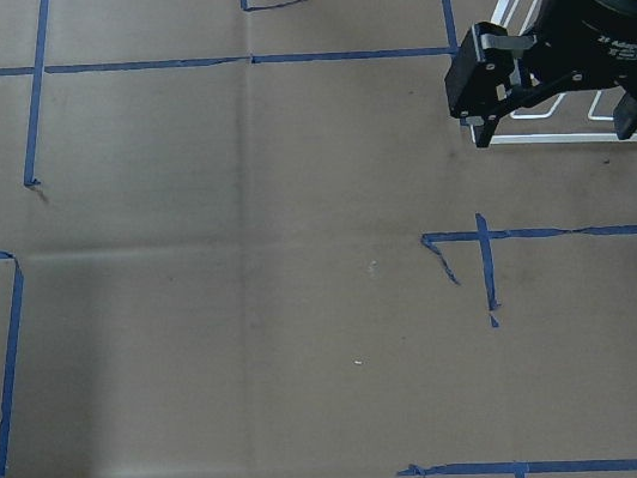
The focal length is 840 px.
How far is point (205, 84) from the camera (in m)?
0.972
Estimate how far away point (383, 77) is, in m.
0.957
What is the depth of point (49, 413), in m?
0.824
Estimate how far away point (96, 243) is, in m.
0.898
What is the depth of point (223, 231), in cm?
89.5
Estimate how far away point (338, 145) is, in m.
0.930
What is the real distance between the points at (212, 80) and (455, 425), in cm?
46.9
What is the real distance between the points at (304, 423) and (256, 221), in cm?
22.3
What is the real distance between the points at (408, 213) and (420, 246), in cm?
4.0
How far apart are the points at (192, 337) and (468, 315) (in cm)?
27.9
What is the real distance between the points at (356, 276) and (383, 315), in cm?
5.1
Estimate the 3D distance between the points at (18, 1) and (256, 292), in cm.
49.2
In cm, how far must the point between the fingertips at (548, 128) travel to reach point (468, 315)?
31.9
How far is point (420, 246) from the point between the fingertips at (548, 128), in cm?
32.5
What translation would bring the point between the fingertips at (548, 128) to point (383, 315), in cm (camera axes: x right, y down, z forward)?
-5.7, 14.4, 28.7
